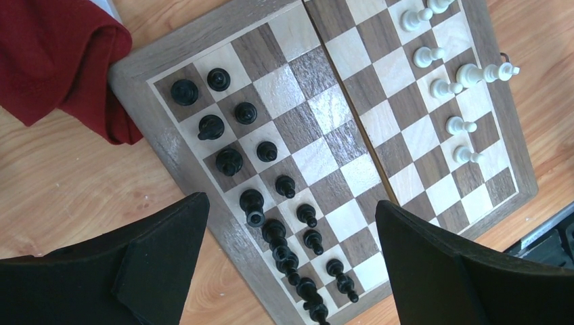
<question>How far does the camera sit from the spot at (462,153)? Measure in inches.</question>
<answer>10.1</answer>
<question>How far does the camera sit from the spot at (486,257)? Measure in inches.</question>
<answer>2.9</answer>
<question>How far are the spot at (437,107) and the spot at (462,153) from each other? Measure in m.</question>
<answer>0.048</answer>
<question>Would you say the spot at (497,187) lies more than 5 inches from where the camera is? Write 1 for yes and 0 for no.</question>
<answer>1</answer>
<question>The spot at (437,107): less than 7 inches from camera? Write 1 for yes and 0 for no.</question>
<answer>0</answer>
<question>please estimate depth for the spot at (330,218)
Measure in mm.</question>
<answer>249</answer>
